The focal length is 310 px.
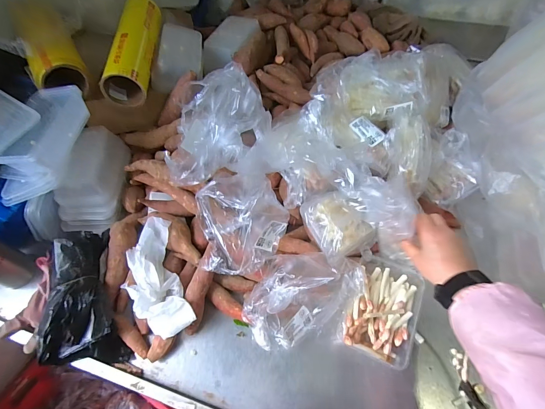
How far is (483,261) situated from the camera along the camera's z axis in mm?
623

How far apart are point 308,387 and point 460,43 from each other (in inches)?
41.07

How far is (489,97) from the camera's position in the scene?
0.583 meters

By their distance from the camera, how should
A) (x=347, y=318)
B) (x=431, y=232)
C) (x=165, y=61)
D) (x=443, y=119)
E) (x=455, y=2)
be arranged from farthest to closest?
(x=455, y=2) > (x=443, y=119) > (x=165, y=61) > (x=347, y=318) > (x=431, y=232)

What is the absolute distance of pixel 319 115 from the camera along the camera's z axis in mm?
534

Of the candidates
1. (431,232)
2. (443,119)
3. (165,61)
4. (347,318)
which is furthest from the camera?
(443,119)

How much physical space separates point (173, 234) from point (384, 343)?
40.1 cm

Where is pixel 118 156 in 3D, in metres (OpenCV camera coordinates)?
(-0.322, -0.098, 0.629)

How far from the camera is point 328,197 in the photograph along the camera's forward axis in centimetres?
55.6

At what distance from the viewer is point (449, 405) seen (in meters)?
0.505

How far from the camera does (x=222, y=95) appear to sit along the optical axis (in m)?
0.527

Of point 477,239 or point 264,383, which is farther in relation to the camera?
point 477,239

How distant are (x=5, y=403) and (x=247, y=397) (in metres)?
0.903

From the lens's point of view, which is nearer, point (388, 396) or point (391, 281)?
point (388, 396)

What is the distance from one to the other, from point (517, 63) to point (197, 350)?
0.685m

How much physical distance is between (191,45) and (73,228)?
18.37 inches

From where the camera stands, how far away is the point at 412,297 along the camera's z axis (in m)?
0.551

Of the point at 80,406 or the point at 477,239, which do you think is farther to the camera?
the point at 80,406

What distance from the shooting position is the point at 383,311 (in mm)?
541

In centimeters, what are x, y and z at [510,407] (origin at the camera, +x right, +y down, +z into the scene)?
(23.4, 20.2, 32.6)

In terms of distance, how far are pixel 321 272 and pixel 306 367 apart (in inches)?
6.73

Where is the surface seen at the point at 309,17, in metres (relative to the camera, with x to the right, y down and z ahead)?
(0.092, -0.494, 0.853)

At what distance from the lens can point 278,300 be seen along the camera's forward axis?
480mm
